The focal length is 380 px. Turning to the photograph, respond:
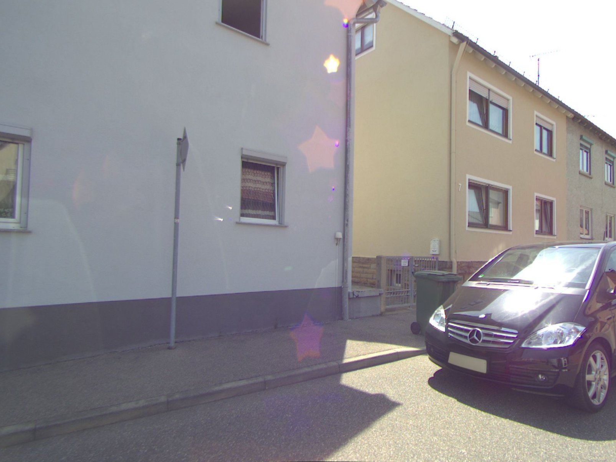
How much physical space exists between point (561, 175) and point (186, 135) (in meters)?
14.9

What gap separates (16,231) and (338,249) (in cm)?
495

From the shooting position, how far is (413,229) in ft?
34.6

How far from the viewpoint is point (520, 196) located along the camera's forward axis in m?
12.4

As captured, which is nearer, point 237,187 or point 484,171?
point 237,187

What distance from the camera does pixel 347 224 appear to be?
766 cm

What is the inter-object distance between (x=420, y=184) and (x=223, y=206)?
20.6 ft

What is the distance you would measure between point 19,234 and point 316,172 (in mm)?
4520

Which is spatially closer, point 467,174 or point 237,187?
point 237,187

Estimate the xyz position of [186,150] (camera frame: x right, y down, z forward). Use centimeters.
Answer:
(-178, -113, 570)

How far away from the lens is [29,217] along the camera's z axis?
15.1ft

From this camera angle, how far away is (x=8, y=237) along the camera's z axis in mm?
4495

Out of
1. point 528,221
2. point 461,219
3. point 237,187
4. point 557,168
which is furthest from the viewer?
point 557,168

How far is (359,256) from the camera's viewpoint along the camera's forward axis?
39.8 ft

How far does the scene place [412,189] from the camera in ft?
34.9

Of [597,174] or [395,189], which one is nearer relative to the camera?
[395,189]

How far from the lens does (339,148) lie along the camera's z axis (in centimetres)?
755

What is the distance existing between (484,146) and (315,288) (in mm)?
7311

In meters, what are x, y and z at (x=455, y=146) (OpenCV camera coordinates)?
(4.00, -2.19, 10.10)

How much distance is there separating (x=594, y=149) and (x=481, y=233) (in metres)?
11.2

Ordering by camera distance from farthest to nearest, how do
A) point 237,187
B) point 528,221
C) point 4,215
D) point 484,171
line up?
point 528,221 > point 484,171 > point 237,187 > point 4,215

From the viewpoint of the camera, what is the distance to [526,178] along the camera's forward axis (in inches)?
499

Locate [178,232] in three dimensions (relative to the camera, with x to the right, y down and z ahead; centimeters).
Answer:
(-188, 2, 563)
